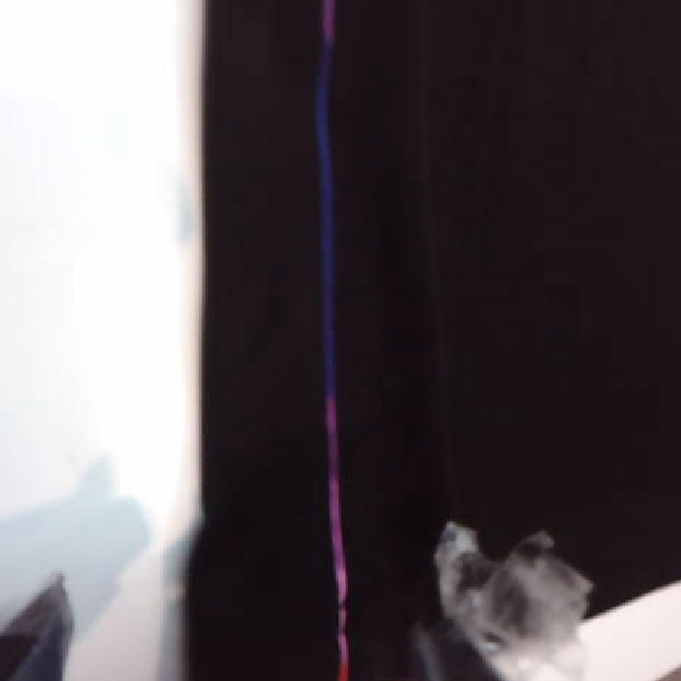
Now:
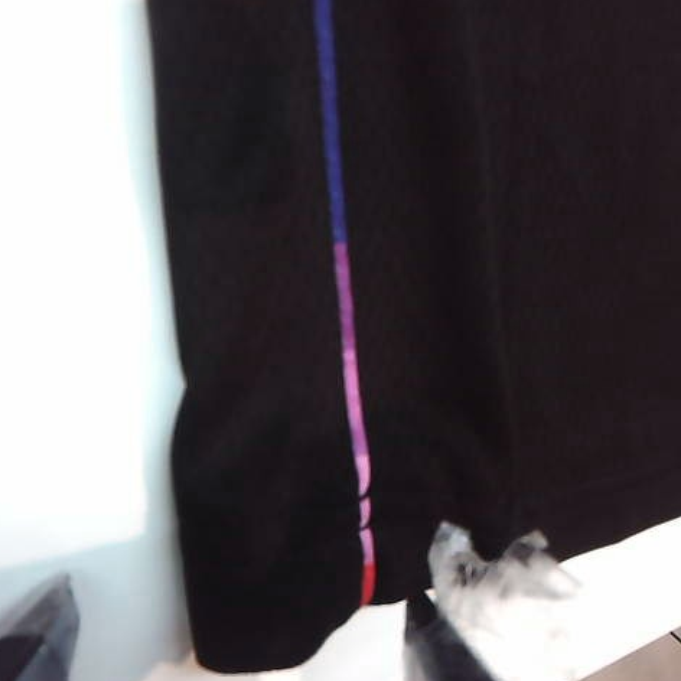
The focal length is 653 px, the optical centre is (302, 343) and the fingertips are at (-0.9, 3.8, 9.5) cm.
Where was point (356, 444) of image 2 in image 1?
[336, 561]
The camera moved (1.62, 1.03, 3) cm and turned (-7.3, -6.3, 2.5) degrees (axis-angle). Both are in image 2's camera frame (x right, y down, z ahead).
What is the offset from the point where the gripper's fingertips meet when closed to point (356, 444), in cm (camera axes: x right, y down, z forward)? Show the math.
Match in image 1: (336, 561)
Lens distortion: small
With the camera's turn undone = (336, 561) rotated by (7.3, 6.3, -2.5) degrees = (414, 471)
Disparity in x = 414 − 356 = 58 px
Pixels from centre = 414 − 302 = 112 px
Depth = (focal length × move right − pixels from centre × move ahead) ÷ disparity = (653 × 1.62 − 112 × 3) ÷ 58 = (1057.86 − 336) ÷ 58 = 721.86 ÷ 58 = 12.4 cm
Right of the camera = (x − centre x) × depth ÷ focal length = (356 − 302) × 12.4 ÷ 653 = 1.0 cm
Down from the camera = (y − centre y) × depth ÷ focal length = (444 − 343) × 12.4 ÷ 653 = 1.9 cm
Offset = (right, down, depth) − fingertips = (1.0, 1.9, 12.4) − (-0.9, 3.8, 9.5) = (1.9, -1.9, 2.9) cm
Is that point where the fingertips would close? no
